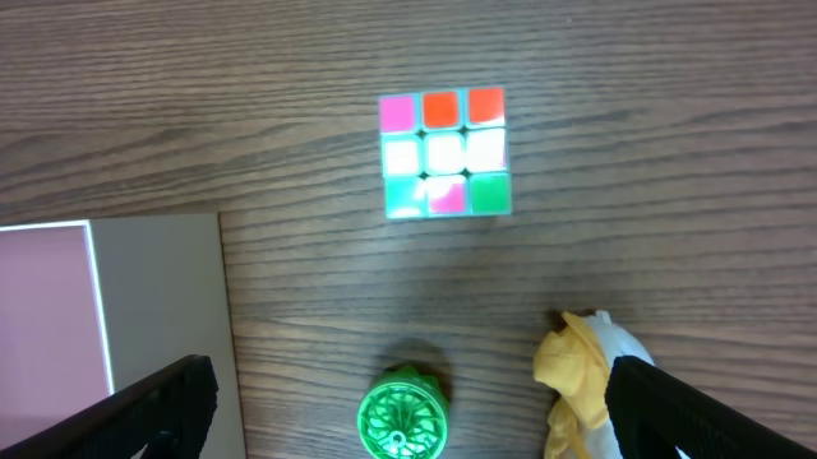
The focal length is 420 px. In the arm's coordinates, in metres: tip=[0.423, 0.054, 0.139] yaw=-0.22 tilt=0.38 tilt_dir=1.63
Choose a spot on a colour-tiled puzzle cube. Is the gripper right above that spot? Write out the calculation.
Colour-tiled puzzle cube: pixel (444, 154)
Going straight down, the gripper lands at: (434, 272)
Error right in the image ~ 0.007 m
Error up in the image ~ 0.061 m
Image right, in the arm's axes = (cos(yaw), sin(yaw)) = (cos(-0.22), sin(-0.22)) = (0.976, -0.218)
Image up, in the arm's axes = (-sin(yaw), cos(yaw)) = (0.218, 0.976)
Move = error right * image right + error up * image up = 0.007 * (0.976, -0.218) + 0.061 * (0.218, 0.976) = (0.020, 0.058) m
Target = tip + move = (0.423, 0.054) + (0.020, 0.058) = (0.443, 0.112) m
Distance to move = sqrt(0.020**2 + 0.058**2) = 0.061 m
Lined up (within 0.02 m)? 0.061 >= 0.02, so no
